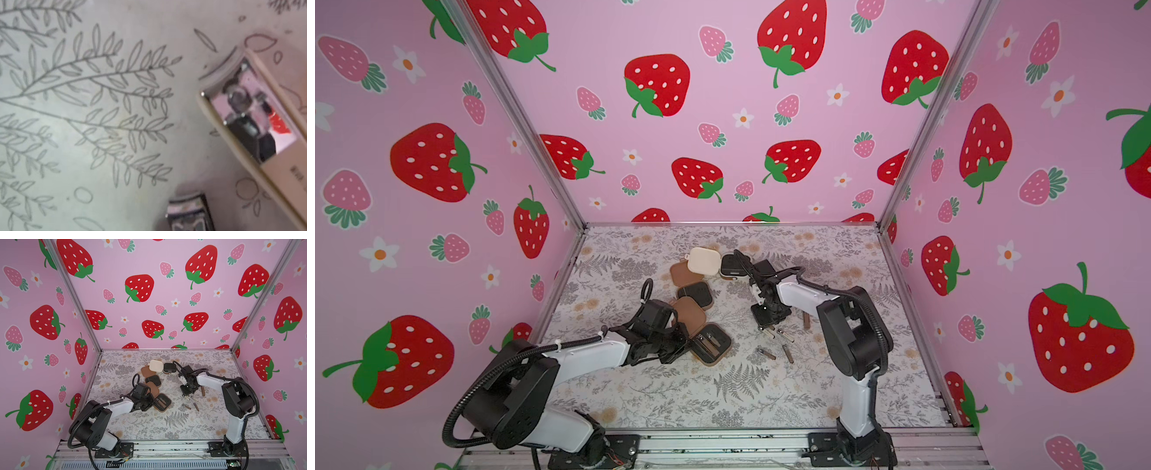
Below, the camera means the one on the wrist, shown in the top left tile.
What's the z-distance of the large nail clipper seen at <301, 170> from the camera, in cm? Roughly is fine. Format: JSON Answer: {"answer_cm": 7}
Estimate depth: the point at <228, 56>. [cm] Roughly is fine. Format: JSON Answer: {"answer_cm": 8}
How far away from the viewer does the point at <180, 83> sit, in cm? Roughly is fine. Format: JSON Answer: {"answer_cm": 8}
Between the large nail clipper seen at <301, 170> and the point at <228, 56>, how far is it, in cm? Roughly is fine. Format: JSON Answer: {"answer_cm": 4}
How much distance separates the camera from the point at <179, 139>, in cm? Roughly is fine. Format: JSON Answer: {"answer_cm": 9}
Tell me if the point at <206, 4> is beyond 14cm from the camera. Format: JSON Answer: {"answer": false}
